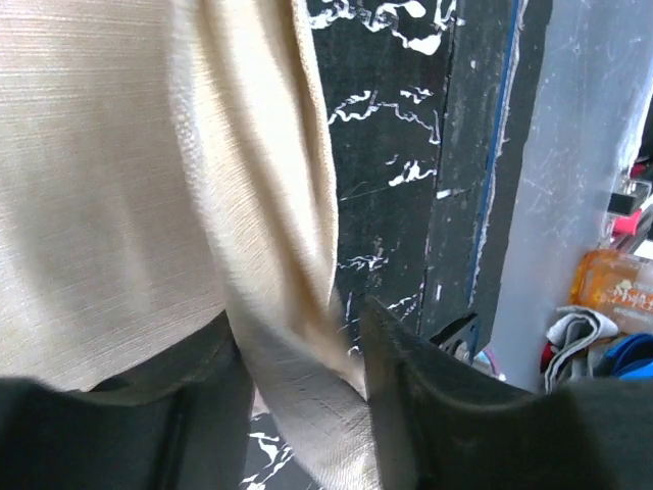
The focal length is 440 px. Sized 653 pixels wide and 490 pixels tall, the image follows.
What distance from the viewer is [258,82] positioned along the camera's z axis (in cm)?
12.5

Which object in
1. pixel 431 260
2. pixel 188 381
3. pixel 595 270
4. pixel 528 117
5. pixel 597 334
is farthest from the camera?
pixel 595 270

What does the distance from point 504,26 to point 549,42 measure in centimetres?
7.8

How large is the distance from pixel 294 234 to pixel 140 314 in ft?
0.191

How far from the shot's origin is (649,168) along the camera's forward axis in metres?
0.765

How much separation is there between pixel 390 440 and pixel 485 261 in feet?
0.950

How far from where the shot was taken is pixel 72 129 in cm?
11.1

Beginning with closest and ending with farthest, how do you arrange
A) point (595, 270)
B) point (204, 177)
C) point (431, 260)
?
point (204, 177)
point (431, 260)
point (595, 270)

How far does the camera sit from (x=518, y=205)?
1.225 ft

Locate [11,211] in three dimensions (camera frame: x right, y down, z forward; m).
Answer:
(-0.078, -0.008, 0.106)

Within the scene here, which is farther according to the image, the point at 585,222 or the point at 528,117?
the point at 585,222

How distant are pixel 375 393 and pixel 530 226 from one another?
0.358m

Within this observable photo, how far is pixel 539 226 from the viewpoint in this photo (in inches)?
17.00

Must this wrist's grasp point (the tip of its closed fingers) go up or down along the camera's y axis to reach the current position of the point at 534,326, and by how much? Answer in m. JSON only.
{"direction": "down", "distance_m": 0.078}

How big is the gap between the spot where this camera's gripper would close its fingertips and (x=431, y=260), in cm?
15.6

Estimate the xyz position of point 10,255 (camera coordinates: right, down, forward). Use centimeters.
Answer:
(-8.0, 0.3, 10.8)

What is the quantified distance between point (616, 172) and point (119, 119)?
0.696m

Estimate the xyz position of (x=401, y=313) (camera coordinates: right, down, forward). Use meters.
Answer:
(0.047, 0.043, 0.277)

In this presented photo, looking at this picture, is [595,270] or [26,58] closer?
[26,58]

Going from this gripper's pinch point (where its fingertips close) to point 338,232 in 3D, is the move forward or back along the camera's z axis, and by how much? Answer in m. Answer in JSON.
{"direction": "forward", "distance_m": 0.060}

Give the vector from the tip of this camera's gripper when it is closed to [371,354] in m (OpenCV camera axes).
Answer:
(0.017, 0.008, -0.039)

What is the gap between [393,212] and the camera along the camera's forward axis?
23.8cm

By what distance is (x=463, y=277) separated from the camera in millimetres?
333

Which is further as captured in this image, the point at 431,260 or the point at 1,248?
the point at 431,260

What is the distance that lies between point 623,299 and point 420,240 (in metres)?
0.449

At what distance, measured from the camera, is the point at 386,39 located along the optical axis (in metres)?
0.195

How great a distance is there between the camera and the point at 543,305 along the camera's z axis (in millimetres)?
532
